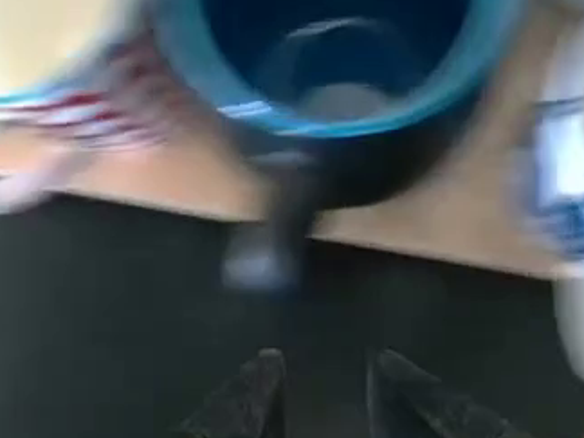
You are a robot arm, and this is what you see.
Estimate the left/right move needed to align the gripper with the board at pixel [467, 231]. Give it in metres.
0.068 meters right.
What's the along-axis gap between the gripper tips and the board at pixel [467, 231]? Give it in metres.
0.133 meters.
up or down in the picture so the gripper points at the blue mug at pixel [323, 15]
Up.
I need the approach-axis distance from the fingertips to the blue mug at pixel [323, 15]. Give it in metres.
0.155 meters.
